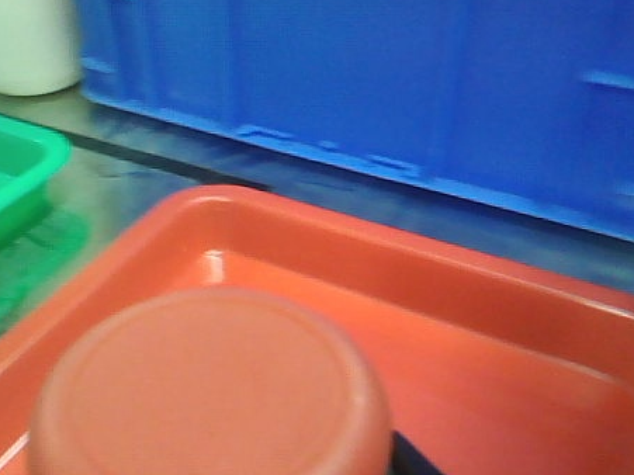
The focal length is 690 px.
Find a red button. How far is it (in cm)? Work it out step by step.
Position in the image: (212, 437)
Edges: (31, 437), (390, 437)
Size in the image = 390 - 31 = 359 px
True size ≈ 4.0 cm
Distance from the camera = focal length · true size / size in the image = 690 · 4.0 / 359 = 7.7 cm
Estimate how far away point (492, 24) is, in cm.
34.1
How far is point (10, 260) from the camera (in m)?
0.384
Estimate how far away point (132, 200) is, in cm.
42.5
